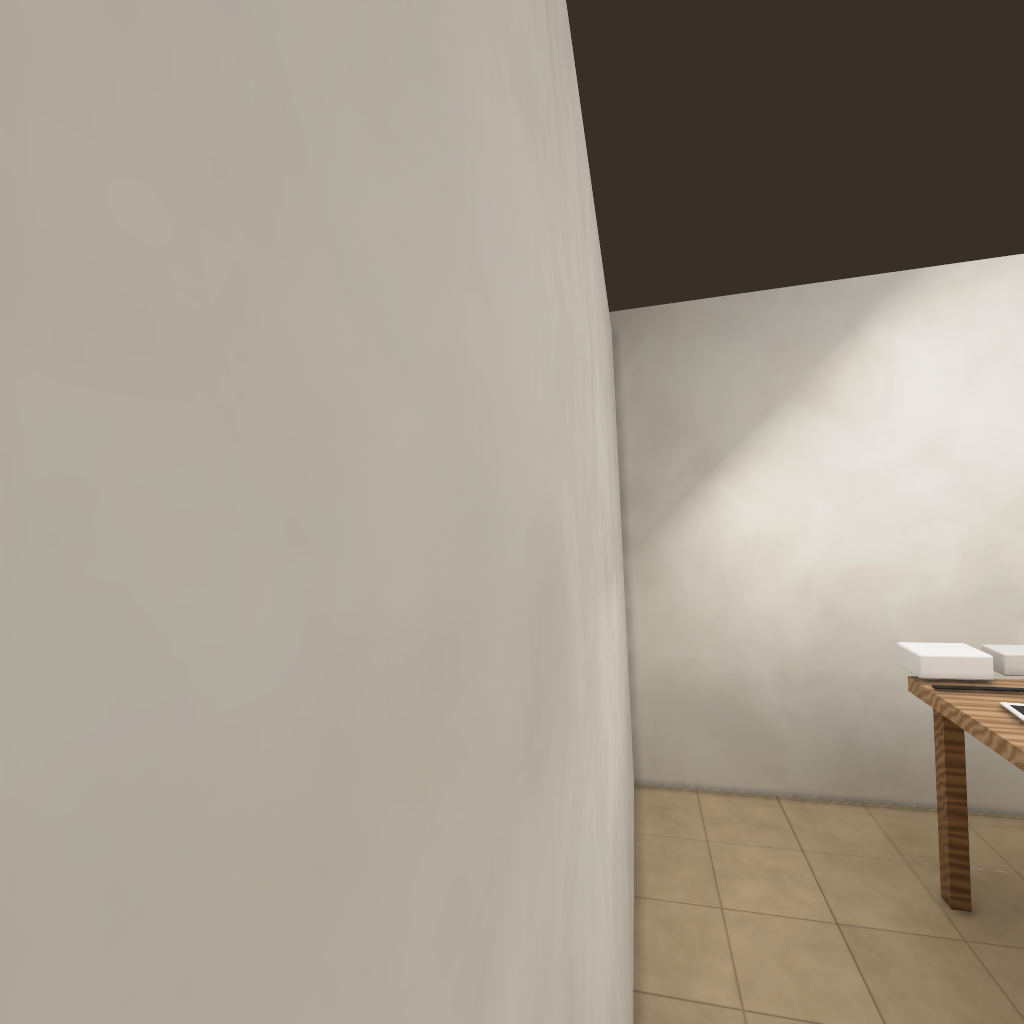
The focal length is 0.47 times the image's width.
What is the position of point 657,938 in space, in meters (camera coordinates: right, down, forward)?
(0.480, 1.406, 1.648)

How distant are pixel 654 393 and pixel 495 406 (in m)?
2.368

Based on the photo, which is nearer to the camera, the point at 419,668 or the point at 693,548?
the point at 419,668

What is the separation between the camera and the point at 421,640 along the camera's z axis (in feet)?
0.562

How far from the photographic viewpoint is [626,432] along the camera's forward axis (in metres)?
2.511

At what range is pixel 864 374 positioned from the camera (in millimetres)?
2256

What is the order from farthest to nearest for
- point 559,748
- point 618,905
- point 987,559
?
1. point 987,559
2. point 618,905
3. point 559,748

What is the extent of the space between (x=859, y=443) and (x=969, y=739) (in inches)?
54.35

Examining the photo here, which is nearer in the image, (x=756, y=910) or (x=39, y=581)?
(x=39, y=581)

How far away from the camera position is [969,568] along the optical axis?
85.75 inches

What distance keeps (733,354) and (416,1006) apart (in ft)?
8.661

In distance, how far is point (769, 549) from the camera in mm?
2367

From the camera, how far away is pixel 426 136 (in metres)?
0.198

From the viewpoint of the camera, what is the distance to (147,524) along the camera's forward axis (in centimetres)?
7.7

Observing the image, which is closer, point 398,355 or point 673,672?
point 398,355

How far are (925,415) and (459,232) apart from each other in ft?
8.917

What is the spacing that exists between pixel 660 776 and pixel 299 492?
285.8 cm

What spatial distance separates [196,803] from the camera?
0.083m

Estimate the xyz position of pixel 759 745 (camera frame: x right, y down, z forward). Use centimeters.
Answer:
(118.8, 112.0, 239.8)

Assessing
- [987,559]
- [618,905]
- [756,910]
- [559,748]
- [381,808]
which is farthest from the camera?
[987,559]

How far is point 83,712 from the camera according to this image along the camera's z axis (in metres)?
0.067

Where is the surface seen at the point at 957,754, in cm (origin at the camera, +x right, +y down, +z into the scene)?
(150.2, 81.8, 168.5)

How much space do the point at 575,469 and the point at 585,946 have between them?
20.86 inches
